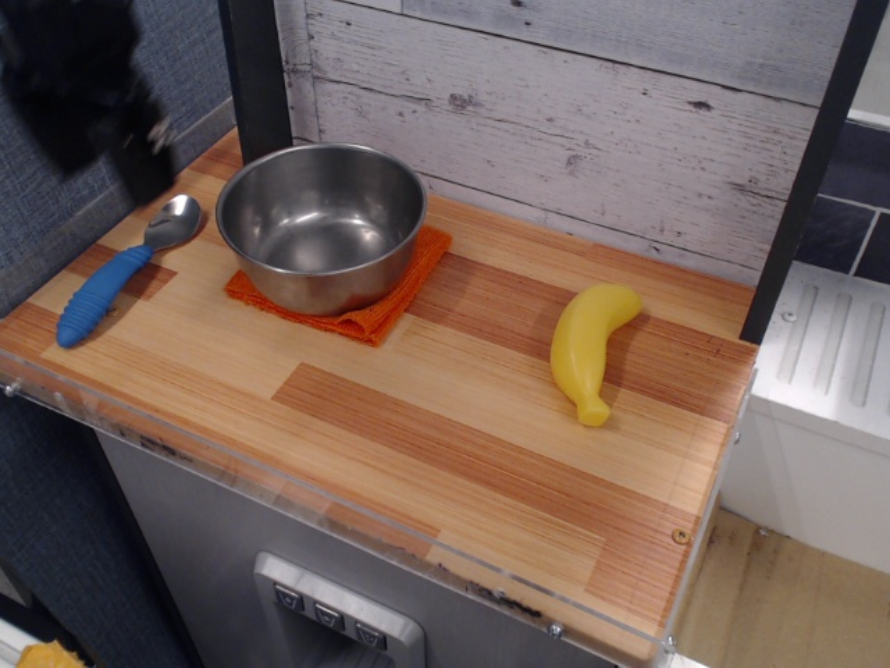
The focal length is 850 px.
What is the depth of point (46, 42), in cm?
35.6
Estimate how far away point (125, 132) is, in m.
0.373
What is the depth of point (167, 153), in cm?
40.2
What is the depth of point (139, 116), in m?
0.370
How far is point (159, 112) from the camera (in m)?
0.385
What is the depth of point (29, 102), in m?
0.402
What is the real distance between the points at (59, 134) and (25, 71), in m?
0.043
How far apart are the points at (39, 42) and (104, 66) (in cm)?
2.8
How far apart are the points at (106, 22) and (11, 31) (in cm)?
3.9
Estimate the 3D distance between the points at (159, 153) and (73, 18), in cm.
6.9
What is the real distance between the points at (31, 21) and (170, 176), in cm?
9.0
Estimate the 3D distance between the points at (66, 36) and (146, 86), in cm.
4.0
